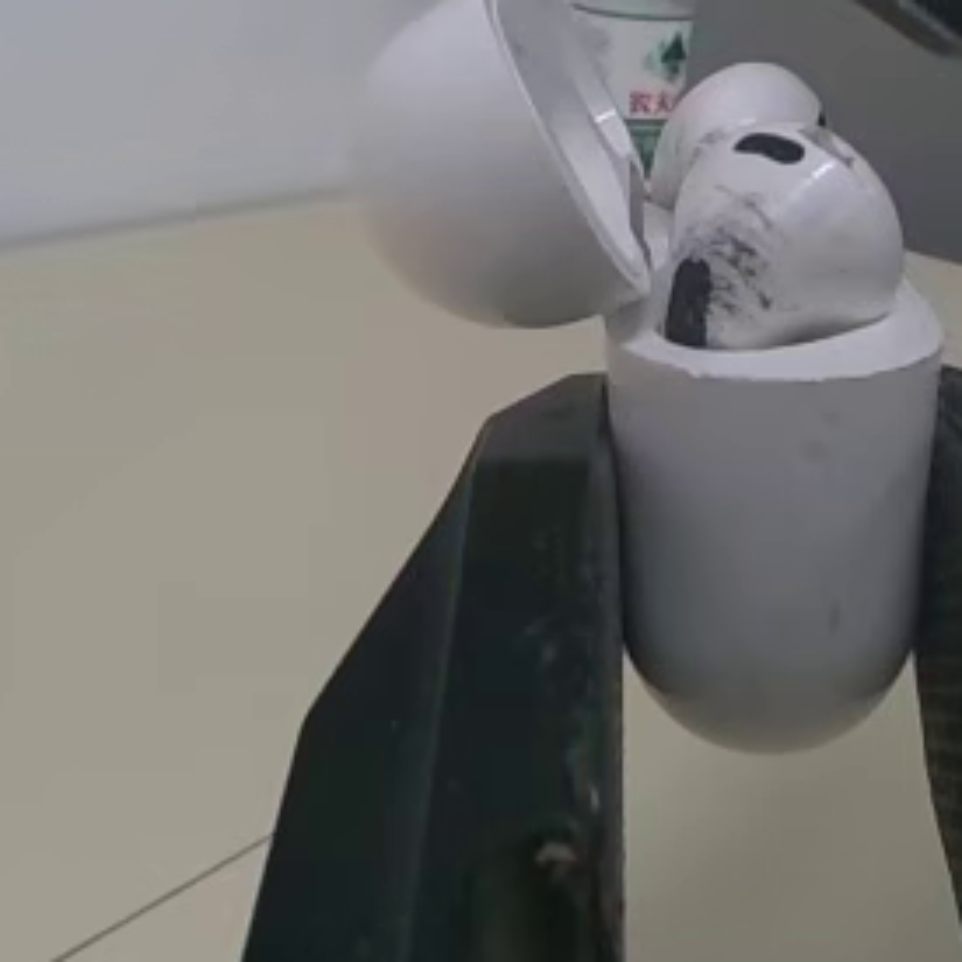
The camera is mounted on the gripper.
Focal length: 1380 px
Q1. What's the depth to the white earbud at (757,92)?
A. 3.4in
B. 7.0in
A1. A

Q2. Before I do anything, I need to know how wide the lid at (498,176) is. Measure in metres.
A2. 0.016m

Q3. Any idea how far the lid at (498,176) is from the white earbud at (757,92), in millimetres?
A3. 21mm

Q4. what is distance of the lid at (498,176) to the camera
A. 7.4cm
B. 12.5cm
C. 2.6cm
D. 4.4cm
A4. A

